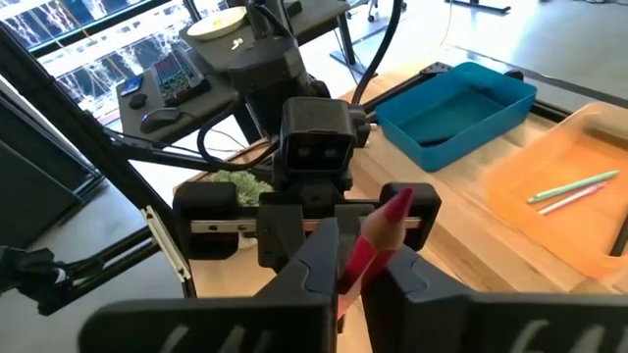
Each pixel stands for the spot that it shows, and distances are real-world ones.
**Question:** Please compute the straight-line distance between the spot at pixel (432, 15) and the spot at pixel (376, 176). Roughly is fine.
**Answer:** roughly 327 centimeters

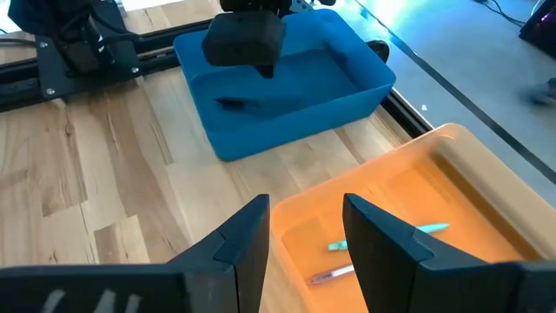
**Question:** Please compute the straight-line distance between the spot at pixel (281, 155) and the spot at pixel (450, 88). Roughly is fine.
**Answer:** roughly 187 centimeters

